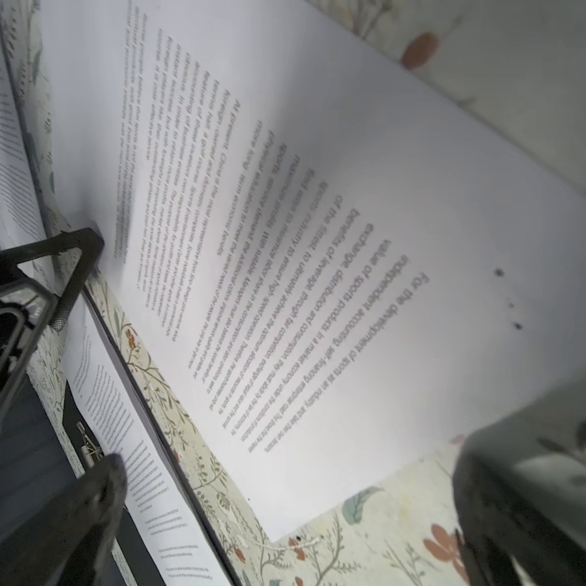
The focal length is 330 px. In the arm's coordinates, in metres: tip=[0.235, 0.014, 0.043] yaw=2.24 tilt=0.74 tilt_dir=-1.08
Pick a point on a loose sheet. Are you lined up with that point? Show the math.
Loose sheet: at (346, 203)
Where the gripper would land if it went straight down: (352, 408)
Error right in the image: about -0.005 m
Error up in the image: about 0.068 m
Image right, in the arm's axes = (cos(yaw), sin(yaw)) = (cos(2.24), sin(2.24)) = (-0.620, 0.784)
Image up, in the arm's axes = (-sin(yaw), cos(yaw)) = (-0.784, -0.620)
Move = error right * image right + error up * image up = -0.005 * (-0.620, 0.784) + 0.068 * (-0.784, -0.620) = (-0.050, -0.046) m
Target = tip + move = (0.235, 0.014) + (-0.050, -0.046) = (0.185, -0.032) m
Distance to move = sqrt((-0.050)^2 + (-0.046)^2) = 0.068 m
Lined up (within 0.02 m)? 0.068 >= 0.02, so no
